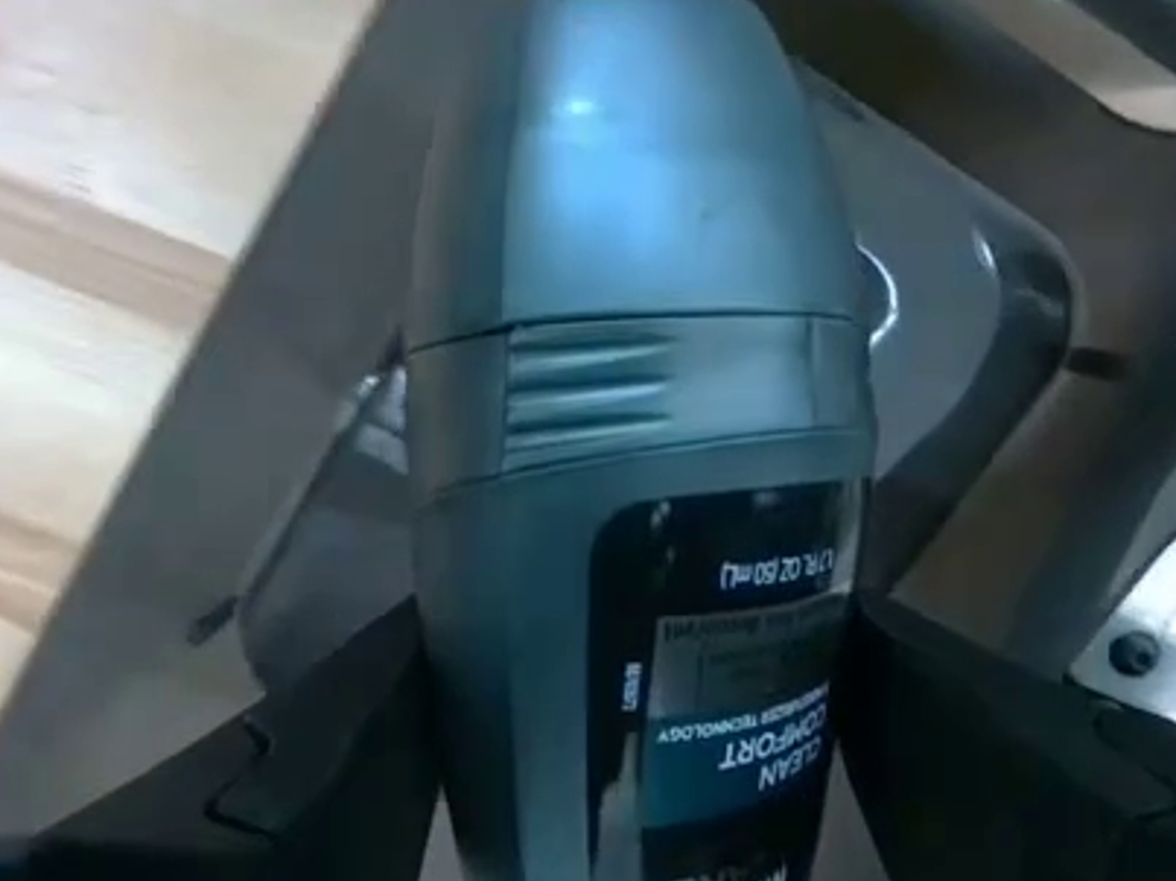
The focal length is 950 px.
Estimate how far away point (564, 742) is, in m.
0.084
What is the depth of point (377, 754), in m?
0.077
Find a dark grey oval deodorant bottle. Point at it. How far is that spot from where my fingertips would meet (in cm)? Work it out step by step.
Where the fingertips would meet: pixel (659, 642), depth ≈ 10.9 cm
Dark grey oval deodorant bottle: pixel (640, 395), depth ≈ 8.0 cm
Ahead = object depth - fingertip depth = 8.0 - 10.9 = -2.9 cm
Right of the fingertips ≈ -0.4 cm
Down from the fingertips ≈ -2.6 cm
Distance = √(ahead² + right² + down²) = √((-2.9)² + (-0.4)² + (-2.6)²) = 3.9 cm
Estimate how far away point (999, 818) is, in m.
0.074
